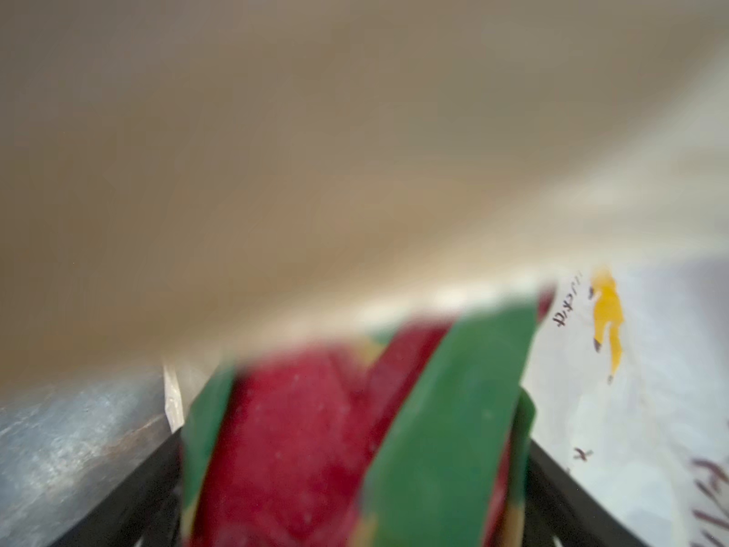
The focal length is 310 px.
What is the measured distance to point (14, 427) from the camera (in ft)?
0.398

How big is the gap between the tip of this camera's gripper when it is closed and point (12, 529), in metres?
0.164

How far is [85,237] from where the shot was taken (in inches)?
4.83

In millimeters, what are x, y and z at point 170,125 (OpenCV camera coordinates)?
(-89, -63, 133)

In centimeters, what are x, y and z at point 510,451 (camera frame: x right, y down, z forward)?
(2.9, 3.3, 6.5)

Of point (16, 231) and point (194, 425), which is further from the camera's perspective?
point (16, 231)

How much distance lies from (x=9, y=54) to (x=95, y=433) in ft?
0.503

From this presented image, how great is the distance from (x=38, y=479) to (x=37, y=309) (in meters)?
0.076

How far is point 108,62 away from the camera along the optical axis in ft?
0.389

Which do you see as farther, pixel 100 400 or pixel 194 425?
pixel 100 400

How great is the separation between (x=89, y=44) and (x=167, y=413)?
16.5cm

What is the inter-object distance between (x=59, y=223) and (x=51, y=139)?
1.23 inches

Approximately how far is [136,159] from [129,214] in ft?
0.075

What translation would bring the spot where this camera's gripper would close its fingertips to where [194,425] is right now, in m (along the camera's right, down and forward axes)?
(-0.025, -0.022, -0.036)

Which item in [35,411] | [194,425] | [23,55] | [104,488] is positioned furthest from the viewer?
[104,488]

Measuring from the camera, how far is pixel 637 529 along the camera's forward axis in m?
0.174

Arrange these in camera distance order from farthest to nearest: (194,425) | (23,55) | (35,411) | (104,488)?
(104,488) > (35,411) > (23,55) > (194,425)

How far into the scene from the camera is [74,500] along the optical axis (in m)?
0.141

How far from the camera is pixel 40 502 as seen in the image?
132 millimetres

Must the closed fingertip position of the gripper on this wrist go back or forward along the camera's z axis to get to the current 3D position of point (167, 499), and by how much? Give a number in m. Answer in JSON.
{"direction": "back", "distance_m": 0.021}

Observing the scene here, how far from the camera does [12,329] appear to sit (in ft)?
0.377

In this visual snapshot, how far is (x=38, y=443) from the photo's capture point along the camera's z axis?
12.8 cm

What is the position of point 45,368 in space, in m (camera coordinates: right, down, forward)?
(-0.140, 0.039, 0.124)

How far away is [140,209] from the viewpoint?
0.131 m

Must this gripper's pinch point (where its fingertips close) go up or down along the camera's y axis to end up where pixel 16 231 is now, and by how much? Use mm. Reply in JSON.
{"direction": "up", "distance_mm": 65}

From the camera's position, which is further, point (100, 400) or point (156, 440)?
point (156, 440)
